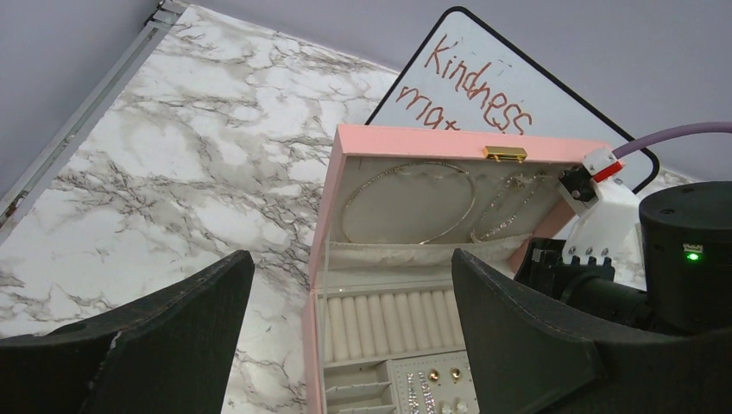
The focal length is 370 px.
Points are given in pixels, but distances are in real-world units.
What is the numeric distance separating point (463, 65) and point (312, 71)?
0.841ft

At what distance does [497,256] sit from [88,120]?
1.683 ft

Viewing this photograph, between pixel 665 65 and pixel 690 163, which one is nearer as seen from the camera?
pixel 665 65

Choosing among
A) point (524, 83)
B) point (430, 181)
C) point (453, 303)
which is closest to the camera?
point (430, 181)

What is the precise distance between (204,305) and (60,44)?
0.517 m

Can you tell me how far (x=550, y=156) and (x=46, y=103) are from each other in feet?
1.810

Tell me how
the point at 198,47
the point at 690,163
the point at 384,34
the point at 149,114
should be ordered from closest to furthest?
the point at 149,114 < the point at 198,47 < the point at 384,34 < the point at 690,163

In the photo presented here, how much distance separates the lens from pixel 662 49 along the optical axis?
554 mm

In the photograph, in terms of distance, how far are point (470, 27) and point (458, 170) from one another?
245 millimetres

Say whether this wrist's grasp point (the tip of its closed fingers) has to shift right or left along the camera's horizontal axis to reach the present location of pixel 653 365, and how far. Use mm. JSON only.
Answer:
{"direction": "right", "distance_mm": 43}

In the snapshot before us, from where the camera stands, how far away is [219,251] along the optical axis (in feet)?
1.371

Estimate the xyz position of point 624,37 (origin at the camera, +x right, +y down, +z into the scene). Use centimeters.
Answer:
(37.8, -25.8, 54.8)

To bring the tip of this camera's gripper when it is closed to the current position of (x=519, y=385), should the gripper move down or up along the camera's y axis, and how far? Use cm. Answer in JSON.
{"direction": "down", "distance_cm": 2.1}

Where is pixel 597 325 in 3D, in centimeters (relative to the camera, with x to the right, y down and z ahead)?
(4.7, 2.3, 7.6)

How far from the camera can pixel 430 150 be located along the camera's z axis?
24.3 cm

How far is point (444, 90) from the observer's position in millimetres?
462

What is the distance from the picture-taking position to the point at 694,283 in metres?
0.173

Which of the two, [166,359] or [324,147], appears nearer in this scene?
[166,359]

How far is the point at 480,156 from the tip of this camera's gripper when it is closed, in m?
0.140

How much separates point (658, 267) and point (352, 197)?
0.624 ft

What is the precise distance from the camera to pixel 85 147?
1.421 ft

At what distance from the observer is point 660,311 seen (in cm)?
19.4

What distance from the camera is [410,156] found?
0.786 feet

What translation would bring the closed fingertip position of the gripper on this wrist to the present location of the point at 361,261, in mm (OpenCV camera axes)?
(0, 27, 193)

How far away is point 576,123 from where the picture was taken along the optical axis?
0.409 m

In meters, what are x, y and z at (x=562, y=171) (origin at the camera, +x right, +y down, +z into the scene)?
(0.152, -0.032, 0.294)

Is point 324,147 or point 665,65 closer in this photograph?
point 324,147
